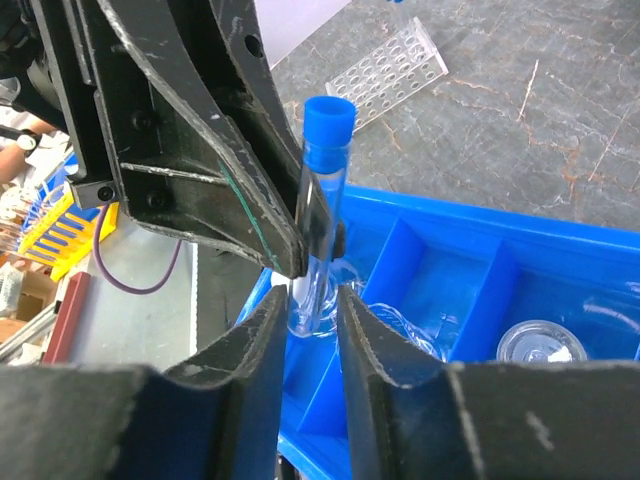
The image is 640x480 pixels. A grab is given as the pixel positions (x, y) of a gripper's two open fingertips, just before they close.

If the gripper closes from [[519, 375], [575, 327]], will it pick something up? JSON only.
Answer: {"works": false, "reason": "blocked"}

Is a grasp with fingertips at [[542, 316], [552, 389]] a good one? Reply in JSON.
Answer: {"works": true}

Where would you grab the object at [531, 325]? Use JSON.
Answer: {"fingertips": [[541, 315], [550, 390]]}

